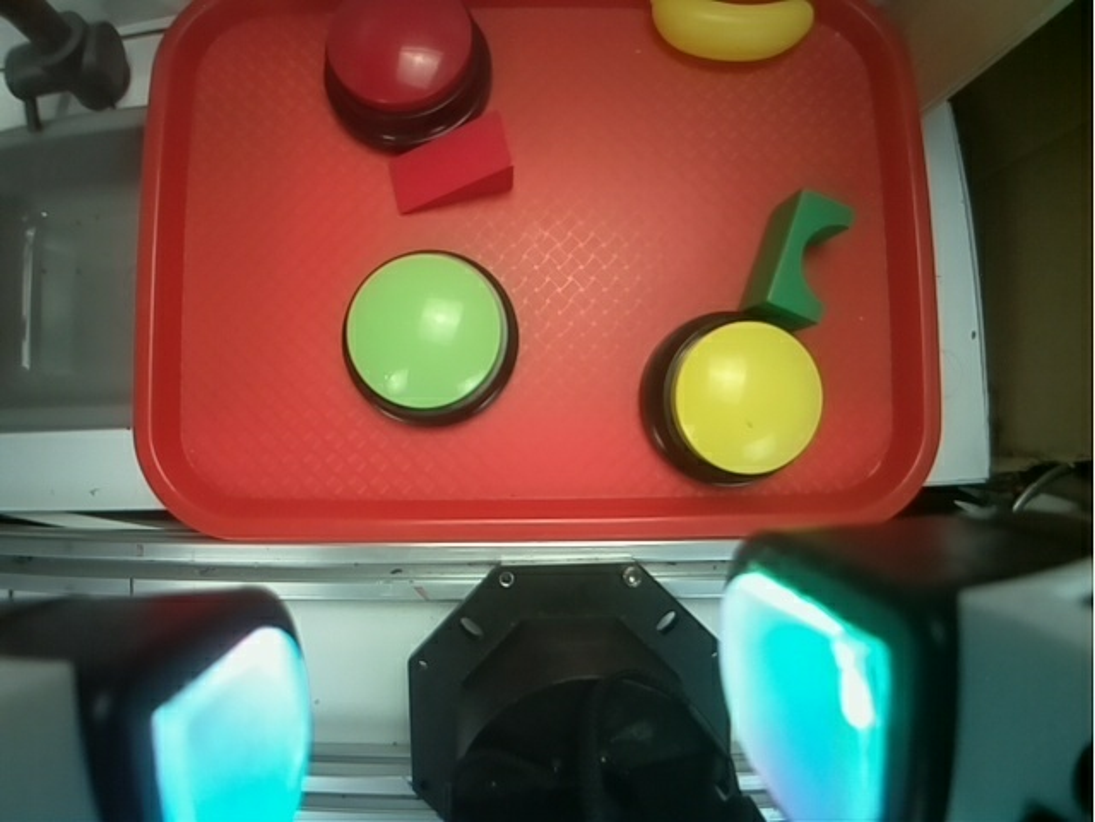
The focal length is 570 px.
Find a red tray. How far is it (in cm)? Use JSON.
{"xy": [656, 154], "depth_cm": 29.6}
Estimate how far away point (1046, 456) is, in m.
0.273
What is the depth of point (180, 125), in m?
0.284
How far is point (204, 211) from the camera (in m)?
0.288
